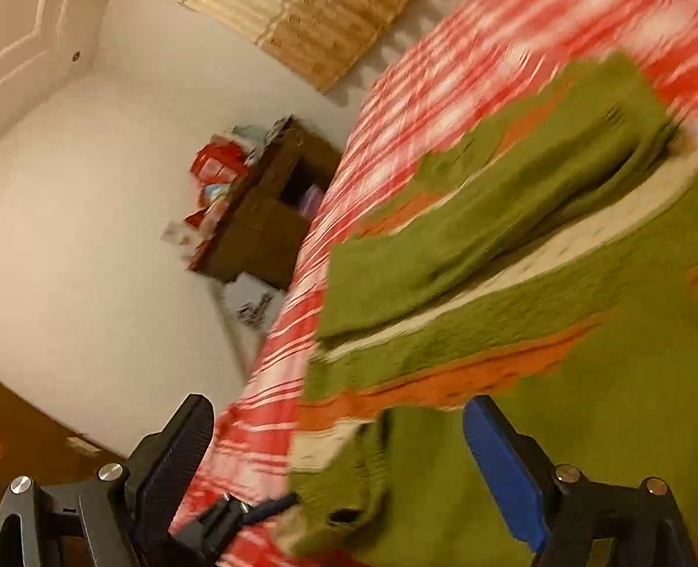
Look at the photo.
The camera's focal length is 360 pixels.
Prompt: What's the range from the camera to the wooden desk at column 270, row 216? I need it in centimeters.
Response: 179.9 centimeters

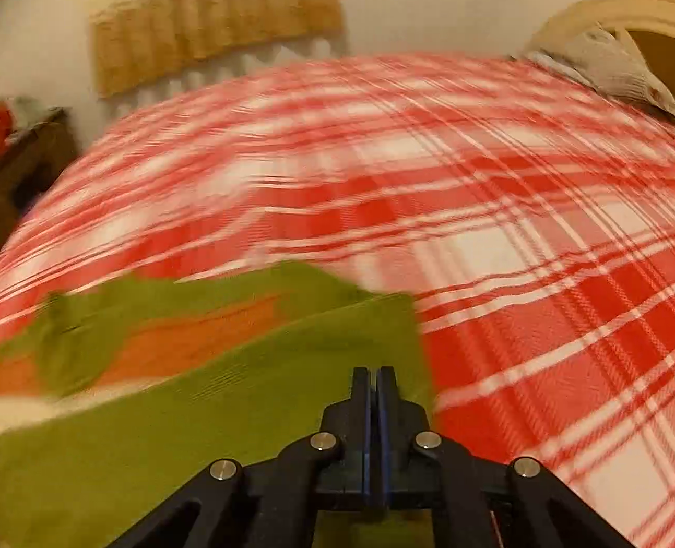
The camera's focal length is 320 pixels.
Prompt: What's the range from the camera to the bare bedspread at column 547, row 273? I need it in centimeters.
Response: 15.9 centimeters

